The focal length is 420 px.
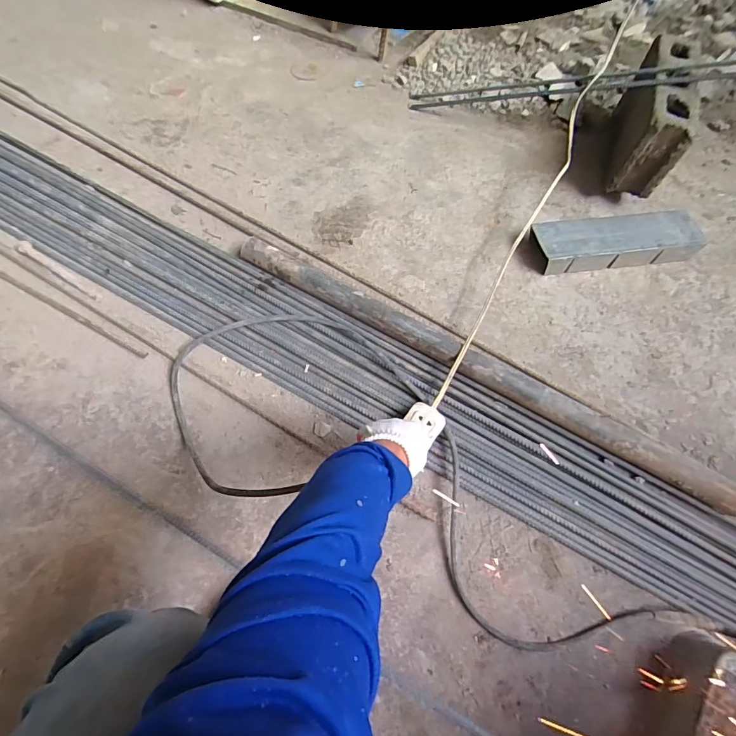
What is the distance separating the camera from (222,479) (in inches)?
25.78

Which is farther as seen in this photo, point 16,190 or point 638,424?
point 16,190

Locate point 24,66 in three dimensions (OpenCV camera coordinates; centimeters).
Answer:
(-92.5, -81.1, 113.6)

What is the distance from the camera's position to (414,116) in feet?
3.619

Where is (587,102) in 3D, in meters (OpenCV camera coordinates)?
(0.607, -0.736, 1.169)

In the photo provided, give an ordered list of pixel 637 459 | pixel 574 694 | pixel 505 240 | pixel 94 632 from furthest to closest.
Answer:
pixel 505 240
pixel 637 459
pixel 574 694
pixel 94 632

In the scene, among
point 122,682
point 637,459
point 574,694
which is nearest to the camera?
point 122,682

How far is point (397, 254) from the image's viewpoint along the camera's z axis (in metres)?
0.884

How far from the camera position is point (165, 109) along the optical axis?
1080 mm

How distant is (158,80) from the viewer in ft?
3.732

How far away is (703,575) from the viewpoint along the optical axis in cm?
60.2

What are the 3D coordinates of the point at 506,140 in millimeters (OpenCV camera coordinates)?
(354, -581, 1078)

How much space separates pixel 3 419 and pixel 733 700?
1076 mm

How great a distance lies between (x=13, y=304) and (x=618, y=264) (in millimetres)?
1185

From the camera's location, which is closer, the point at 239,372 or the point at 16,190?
the point at 239,372

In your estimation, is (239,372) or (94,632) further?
(239,372)

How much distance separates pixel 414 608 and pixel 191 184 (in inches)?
37.29

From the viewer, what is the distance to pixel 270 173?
0.977 metres

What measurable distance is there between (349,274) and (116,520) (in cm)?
57.6

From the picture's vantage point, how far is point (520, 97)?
1.138 m

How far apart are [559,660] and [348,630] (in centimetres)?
49.8

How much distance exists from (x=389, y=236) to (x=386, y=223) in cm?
3.9

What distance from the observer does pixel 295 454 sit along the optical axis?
2.204 ft
